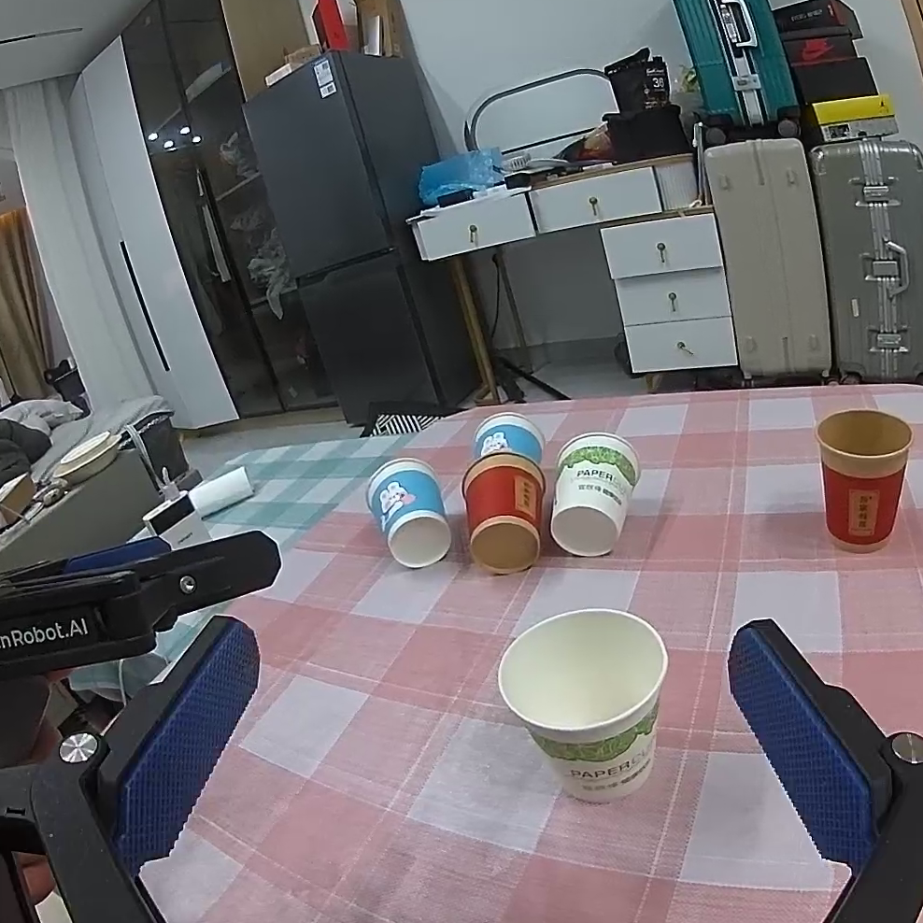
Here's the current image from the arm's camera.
Would a left-to-right scan of this photo reach the blue cup near (407, 506) before the white-green cup near (584, 679)? Answer: yes
Would shifting the red cup near (859, 506) a little to the left in the picture bring it closer to the blue cup near (407, 506) there? Answer: yes
Would pulling the red cup near (859, 506) toward the white-green cup near (584, 679) mean dragging it to the right in the image? Answer: no
